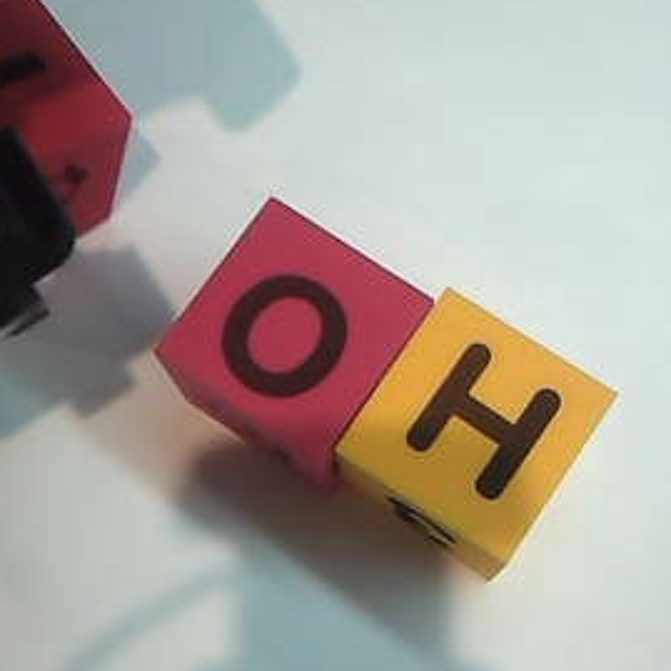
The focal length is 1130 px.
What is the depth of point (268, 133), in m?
0.349
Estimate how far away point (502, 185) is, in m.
0.344
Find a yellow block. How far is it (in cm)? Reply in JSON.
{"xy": [472, 427], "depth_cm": 27.1}
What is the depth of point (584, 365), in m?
0.329
